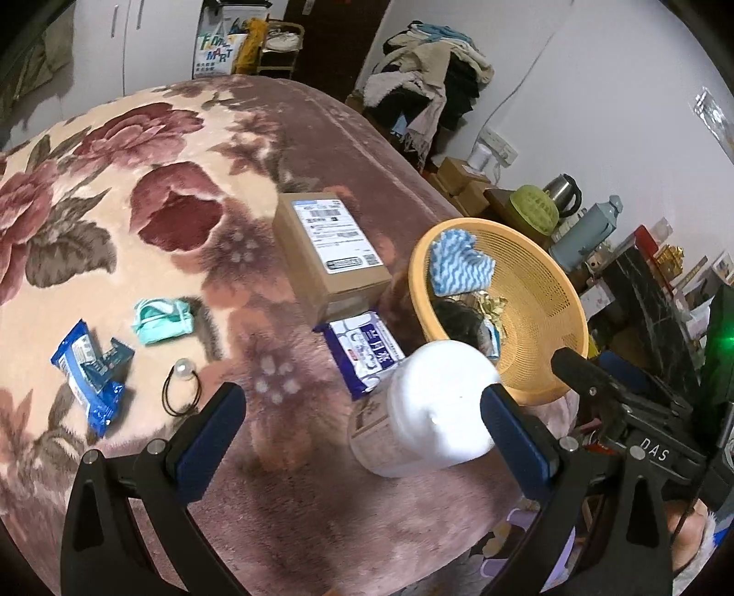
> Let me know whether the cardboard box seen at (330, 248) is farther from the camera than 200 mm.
Yes
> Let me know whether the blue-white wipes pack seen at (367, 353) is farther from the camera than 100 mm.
Yes
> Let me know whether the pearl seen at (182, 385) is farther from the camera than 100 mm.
Yes
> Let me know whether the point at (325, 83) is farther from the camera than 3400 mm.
No
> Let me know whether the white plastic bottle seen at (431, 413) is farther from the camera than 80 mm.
Yes
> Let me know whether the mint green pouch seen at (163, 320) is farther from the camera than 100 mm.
Yes
